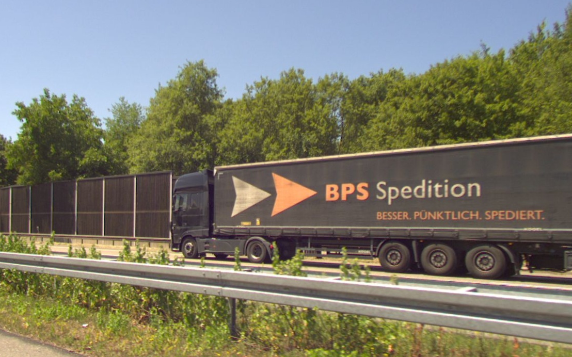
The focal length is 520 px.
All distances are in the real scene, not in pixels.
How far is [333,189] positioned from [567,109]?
35.3 feet

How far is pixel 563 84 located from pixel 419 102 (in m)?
5.71

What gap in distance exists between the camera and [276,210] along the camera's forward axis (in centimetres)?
2006

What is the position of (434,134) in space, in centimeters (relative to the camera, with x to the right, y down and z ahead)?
(691, -196, 2608)

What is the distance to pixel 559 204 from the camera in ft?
49.6

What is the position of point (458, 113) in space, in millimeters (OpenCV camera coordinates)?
(7858, -2880, 25849)

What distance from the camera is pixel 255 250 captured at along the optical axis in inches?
803

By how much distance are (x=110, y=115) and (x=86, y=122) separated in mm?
4581

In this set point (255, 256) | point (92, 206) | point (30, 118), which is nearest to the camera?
point (255, 256)

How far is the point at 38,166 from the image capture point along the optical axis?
44.8 meters

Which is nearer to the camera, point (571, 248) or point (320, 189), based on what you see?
point (571, 248)

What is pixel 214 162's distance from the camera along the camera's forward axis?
3583 centimetres

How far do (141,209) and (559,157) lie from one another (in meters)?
28.7

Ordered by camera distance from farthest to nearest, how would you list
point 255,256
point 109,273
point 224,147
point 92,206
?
point 92,206 > point 224,147 > point 255,256 > point 109,273

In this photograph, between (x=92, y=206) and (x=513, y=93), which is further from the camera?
(x=92, y=206)

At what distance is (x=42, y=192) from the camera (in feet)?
149

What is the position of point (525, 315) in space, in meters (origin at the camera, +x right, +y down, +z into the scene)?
(1.79, 1.02, 4.18)

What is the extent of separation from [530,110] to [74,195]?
3396 cm

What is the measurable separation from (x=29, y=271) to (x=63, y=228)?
38.4 meters

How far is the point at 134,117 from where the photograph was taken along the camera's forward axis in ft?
167

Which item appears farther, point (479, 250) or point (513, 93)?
point (513, 93)

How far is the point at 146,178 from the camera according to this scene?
3721 centimetres

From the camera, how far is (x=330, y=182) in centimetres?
1895
